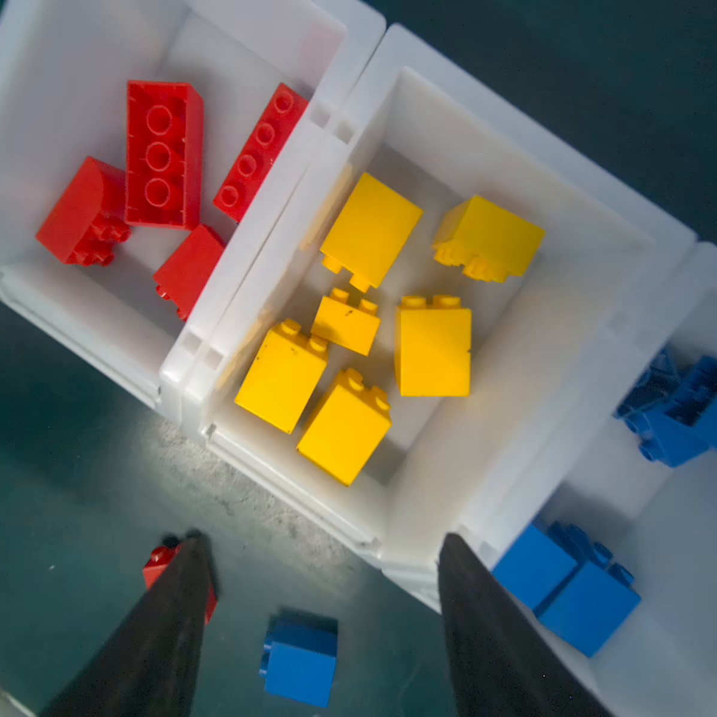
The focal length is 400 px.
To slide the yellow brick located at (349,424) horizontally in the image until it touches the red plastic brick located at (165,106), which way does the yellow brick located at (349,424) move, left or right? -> left
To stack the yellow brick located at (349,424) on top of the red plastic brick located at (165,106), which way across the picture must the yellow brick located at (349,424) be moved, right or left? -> left
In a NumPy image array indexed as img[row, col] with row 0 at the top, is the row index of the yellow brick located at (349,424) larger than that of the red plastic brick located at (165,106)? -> yes
